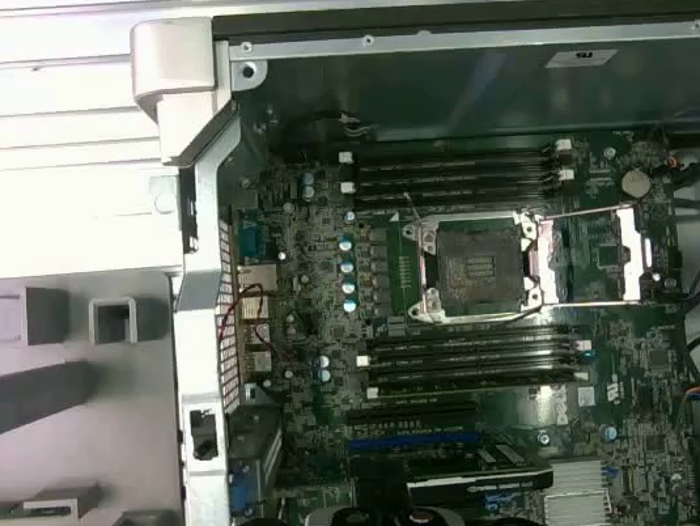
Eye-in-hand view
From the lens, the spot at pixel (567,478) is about 34 cm away.
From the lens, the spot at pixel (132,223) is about 38 cm away.
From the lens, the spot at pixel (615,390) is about 36 cm away.
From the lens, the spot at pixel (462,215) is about 36 cm away.
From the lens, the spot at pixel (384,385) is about 35 cm away.
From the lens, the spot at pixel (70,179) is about 38 cm away.
